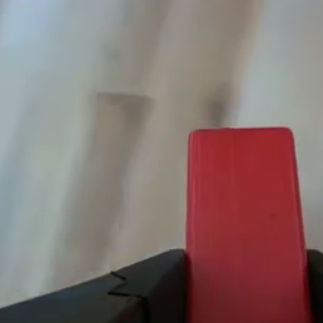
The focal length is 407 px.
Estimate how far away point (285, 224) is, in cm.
9.9
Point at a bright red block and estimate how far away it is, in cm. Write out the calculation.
Location: (244, 222)
Opposite edges: (186, 245), (305, 243)
Size in pixels = √((305 - 186)² + (245 - 243)²) = 119 px
Physical size ≈ 2.8 cm
Distance from the camera = focal length · physical size / size in pixels = 407 · 2.8 / 119 = 9.6 cm
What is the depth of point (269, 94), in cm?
18.3
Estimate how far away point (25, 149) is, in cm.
23.3
